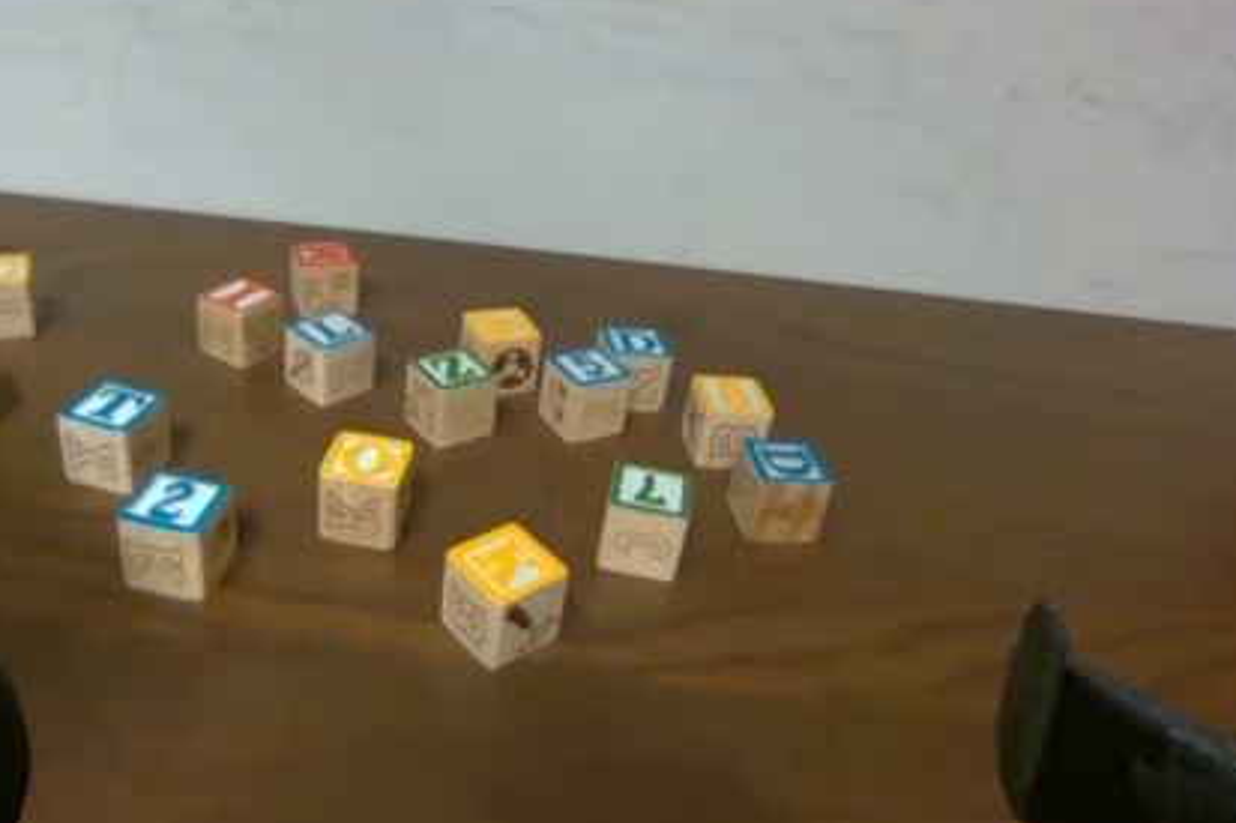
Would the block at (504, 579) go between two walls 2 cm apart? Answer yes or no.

no

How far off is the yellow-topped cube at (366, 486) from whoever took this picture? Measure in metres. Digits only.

0.350

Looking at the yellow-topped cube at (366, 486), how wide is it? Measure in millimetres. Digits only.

34

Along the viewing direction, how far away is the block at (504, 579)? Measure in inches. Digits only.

12.3

